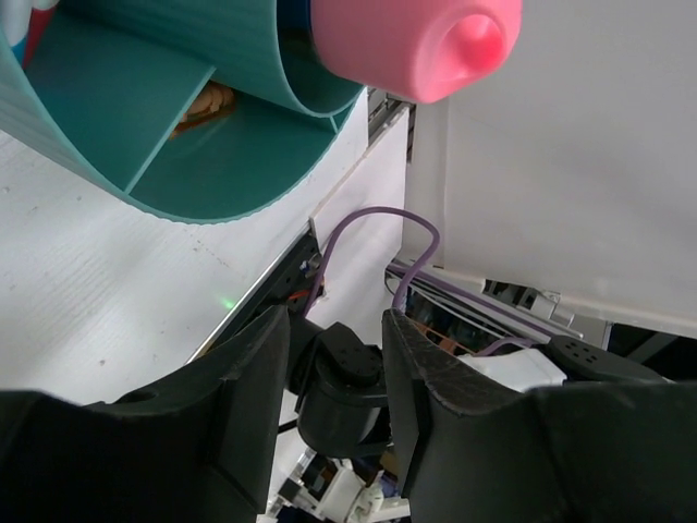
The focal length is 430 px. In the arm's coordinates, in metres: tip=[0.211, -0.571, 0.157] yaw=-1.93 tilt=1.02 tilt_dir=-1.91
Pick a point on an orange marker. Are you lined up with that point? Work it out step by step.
Orange marker: pixel (208, 104)
Going straight down, the gripper lands at: (84, 185)
Error right in the picture ≈ 0.047 m
Error up in the picture ≈ 0.031 m
Picture right, in the arm's axes = (cos(yaw), sin(yaw)) = (cos(-1.93), sin(-1.93)) = (-0.352, -0.936)
Picture up, in the arm's axes = (-sin(yaw), cos(yaw)) = (0.936, -0.352)
Move = error right × picture right + error up × picture up = 0.047 × (-0.352, -0.936) + 0.031 × (0.936, -0.352) = (0.012, -0.055) m
Goal = tip + move = (0.211, -0.571) + (0.012, -0.055) = (0.223, -0.626) m
Length of the move = √(0.012² + (-0.055)²) = 0.056 m
Lined up (within 0.02 m)? 0.056 ≥ 0.02, so no
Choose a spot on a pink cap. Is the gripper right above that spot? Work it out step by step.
Pink cap: pixel (418, 44)
Going straight down, the gripper lands at: (84, 185)
Error right in the picture ≈ 0.016 m
Error up in the picture ≈ 0.088 m
Picture right, in the arm's axes = (cos(yaw), sin(yaw)) = (cos(-1.93), sin(-1.93)) = (-0.352, -0.936)
Picture up, in the arm's axes = (-sin(yaw), cos(yaw)) = (0.936, -0.352)
Move = error right × picture right + error up × picture up = 0.016 × (-0.352, -0.936) + 0.088 × (0.936, -0.352) = (0.077, -0.046) m
Goal = tip + move = (0.211, -0.571) + (0.077, -0.046) = (0.288, -0.617) m
Length of the move = √(0.077² + (-0.046)²) = 0.090 m
Lined up (within 0.02 m)? 0.090 ≥ 0.02, so no
